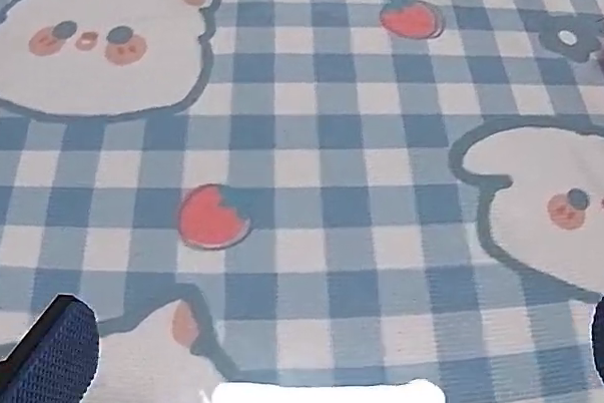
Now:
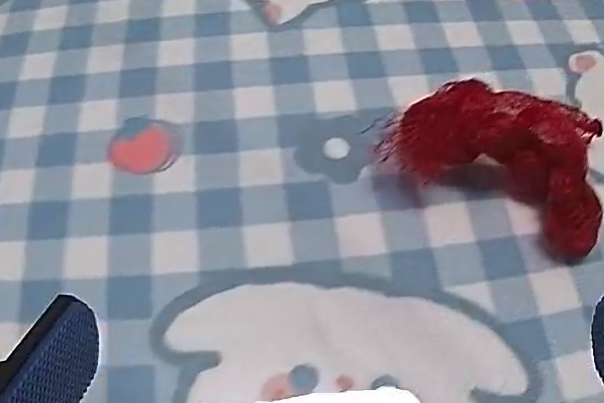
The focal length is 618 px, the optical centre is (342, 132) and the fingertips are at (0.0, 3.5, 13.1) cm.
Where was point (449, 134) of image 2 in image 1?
out of view
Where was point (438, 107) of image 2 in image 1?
out of view
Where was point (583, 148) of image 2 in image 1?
out of view
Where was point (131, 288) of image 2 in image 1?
[425, 123]
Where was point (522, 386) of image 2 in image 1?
out of view
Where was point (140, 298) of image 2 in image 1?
[436, 131]
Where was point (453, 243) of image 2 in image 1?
out of view
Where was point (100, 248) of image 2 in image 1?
[391, 91]
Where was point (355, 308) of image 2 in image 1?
out of view
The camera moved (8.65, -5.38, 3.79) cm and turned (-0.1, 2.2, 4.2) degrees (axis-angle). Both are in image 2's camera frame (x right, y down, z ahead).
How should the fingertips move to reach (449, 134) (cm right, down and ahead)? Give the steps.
In image 1: out of view, so can't triangulate
Depth by eye ≈ 20.2 cm
Right of the camera = (x − centre x) × depth / focal length = (449 − 342) × 20.2 / 618 = 3.5 cm
Down from the camera = (y − centre y) × depth / focal length = (134 − 132) × 20.2 / 618 = 0.1 cm
Offset = (right, down, depth) − fingertips = (3.5, 0.1, 20.2) − (0.0, 3.5, 13.1) = (3.5, -3.4, 7.1) cm
Is that point where the fingertips would close? no
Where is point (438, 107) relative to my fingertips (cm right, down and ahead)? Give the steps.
In image 1: out of view, so can't triangulate
Depth by eye ≈ 20.7 cm
Right of the camera = (x − centre x) × depth / focal length = (438 − 342) × 20.7 / 618 = 3.2 cm
Down from the camera = (y − centre y) × depth / focal length = (107 − 132) × 20.7 / 618 = -0.8 cm
Offset = (right, down, depth) − fingertips = (3.2, -0.8, 20.7) − (0.0, 3.5, 13.1) = (3.2, -4.3, 7.6) cm
Is that point where the fingertips would close? no
